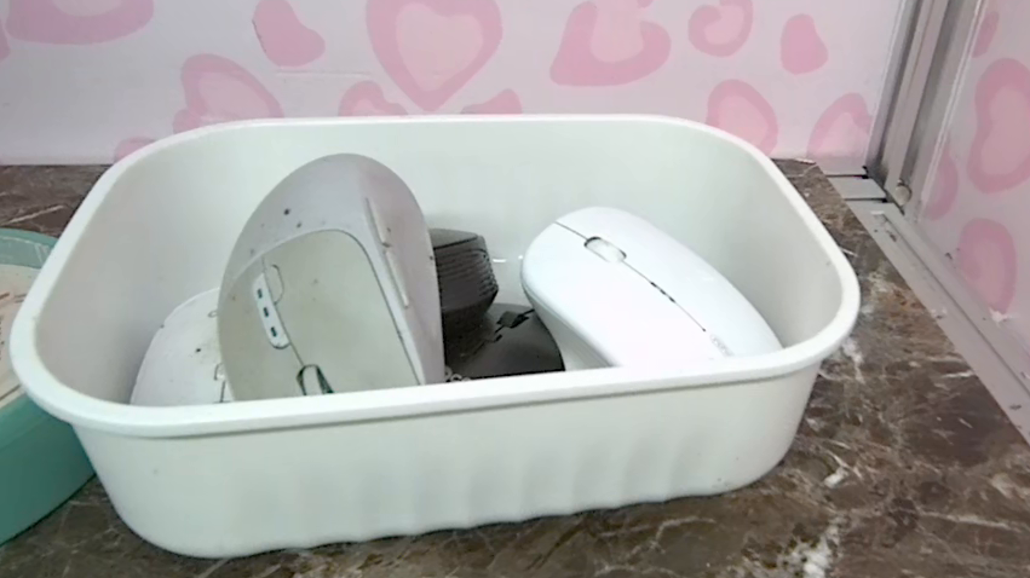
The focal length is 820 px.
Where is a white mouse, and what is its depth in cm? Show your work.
Location: (628, 294)
Edges: (524, 287), (734, 287)
Size in the image = 734 − 524 = 210 px
True size ≈ 7.4 cm
Depth = focal length × true size ÷ size in the image = 820 × 7.4 ÷ 210 = 28.9 cm
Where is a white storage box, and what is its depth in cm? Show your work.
Location: (354, 466)
Edges: (14, 366), (848, 264)
Size in the image = √((848 − 14)² + (366 − 264)²) = 840 px
True size ≈ 24.0 cm
Depth = focal length × true size ÷ size in the image = 820 × 24.0 ÷ 840 = 23.4 cm
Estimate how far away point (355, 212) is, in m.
0.234
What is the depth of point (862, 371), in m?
0.340
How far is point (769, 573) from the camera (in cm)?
25.6
